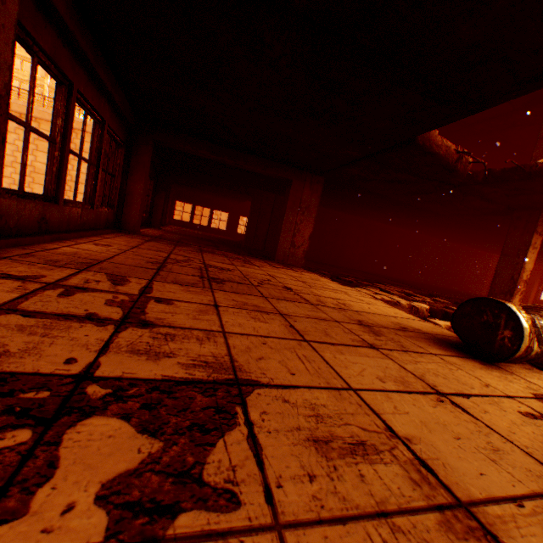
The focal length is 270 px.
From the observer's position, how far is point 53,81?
40.3 metres

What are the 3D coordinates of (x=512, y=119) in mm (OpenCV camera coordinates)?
(7233, -4580, 8164)

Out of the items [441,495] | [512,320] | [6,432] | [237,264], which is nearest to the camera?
[6,432]

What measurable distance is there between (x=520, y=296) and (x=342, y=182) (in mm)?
5503

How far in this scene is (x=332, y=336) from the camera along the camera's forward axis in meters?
2.03

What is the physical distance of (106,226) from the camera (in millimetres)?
5852

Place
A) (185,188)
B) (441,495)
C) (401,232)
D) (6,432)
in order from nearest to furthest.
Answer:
1. (6,432)
2. (441,495)
3. (401,232)
4. (185,188)

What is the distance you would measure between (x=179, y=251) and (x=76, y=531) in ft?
16.4

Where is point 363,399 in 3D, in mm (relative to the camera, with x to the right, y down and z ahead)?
(413, 573, 1218)

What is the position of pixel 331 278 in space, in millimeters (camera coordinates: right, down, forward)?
(1703, 205, 7730)

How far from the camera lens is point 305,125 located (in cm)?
473

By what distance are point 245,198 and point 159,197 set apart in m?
5.86

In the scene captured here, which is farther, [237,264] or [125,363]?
[237,264]

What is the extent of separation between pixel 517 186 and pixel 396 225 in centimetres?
845

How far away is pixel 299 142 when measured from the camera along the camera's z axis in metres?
5.53

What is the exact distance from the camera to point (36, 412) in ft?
2.48

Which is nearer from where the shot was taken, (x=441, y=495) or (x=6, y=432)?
(x=6, y=432)

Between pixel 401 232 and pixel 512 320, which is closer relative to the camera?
pixel 512 320

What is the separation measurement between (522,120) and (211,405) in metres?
11.7

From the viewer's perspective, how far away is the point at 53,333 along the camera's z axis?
3.94 feet

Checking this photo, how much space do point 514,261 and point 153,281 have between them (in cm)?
854

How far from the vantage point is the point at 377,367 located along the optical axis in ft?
5.30

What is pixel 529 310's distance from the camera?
2479mm
